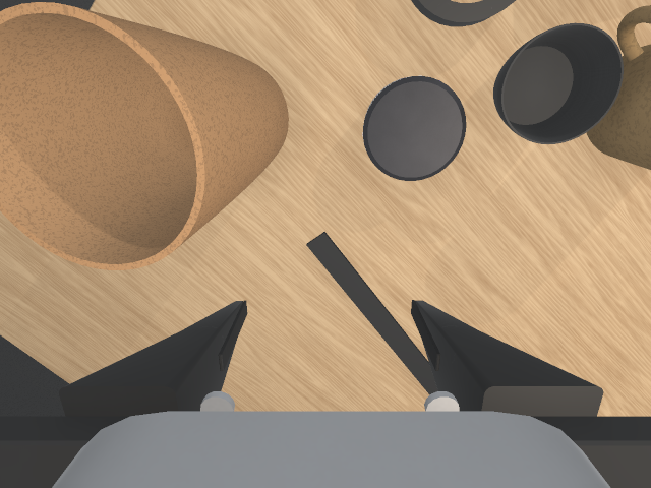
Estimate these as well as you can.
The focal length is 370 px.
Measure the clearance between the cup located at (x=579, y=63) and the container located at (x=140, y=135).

16.8 centimetres

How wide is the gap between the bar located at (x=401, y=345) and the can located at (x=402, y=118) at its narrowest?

9.0 centimetres

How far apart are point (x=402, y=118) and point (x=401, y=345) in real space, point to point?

25.7 centimetres

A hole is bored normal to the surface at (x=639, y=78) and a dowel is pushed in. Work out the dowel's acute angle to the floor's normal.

89 deg

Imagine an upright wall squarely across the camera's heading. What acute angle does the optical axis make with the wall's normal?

65 deg

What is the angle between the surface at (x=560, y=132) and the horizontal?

82 deg

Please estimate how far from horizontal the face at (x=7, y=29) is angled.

90 deg

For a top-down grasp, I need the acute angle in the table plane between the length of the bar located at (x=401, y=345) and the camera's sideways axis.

52 deg

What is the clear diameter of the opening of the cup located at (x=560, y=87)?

7.7 centimetres

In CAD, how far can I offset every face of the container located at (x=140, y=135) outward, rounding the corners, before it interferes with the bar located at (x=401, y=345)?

9.0 centimetres

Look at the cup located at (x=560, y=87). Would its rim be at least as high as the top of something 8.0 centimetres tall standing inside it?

No

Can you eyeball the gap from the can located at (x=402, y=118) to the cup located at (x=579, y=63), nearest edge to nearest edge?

2.3 centimetres

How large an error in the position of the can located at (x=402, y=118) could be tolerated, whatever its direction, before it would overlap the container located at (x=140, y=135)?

6.8 centimetres

